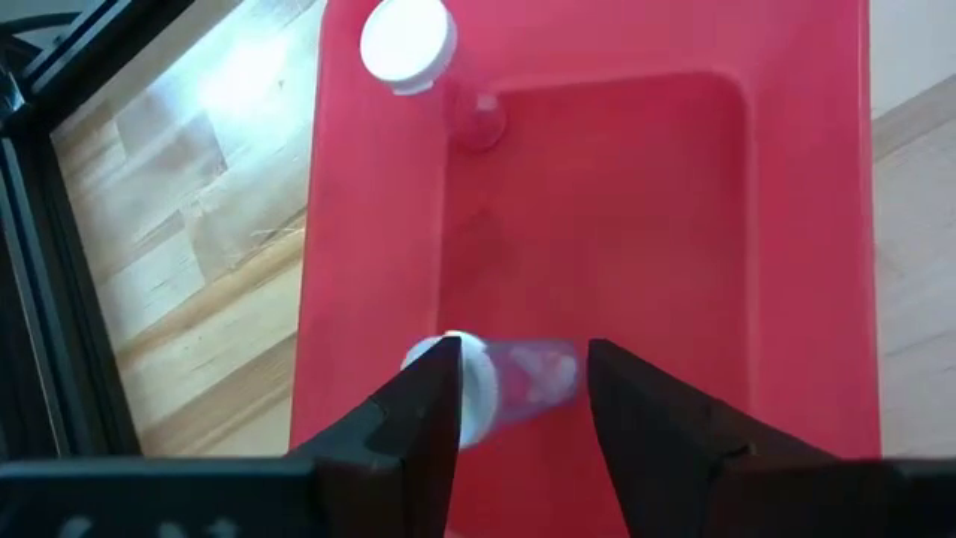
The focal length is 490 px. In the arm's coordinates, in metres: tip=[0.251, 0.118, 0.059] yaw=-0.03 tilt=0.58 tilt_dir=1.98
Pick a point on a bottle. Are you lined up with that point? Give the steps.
Bottle: pixel (501, 387)
Spot straight below the gripper: (543, 357)
Gap right in the image ≈ -0.005 m
Gap up in the image ≈ -0.007 m
Image right, in the arm's axes = (cos(yaw), sin(yaw)) = (cos(-0.03), sin(-0.03)) = (1.000, -0.030)
Image up, in the arm's axes = (-sin(yaw), cos(yaw)) = (0.030, 1.000)
Move = gap right × image right + gap up × image up = -0.005 × (1.000, -0.030) + (-0.007) × (0.030, 1.000) = (-0.005, -0.007) m
Goal = tip + move = (0.251, 0.118) + (-0.005, -0.007) = (0.246, 0.111) m
Distance to move = √((-0.005)² + (-0.007)²) = 0.009 m
Lined up (within 0.02 m)? 0.009 < 0.02, so yes
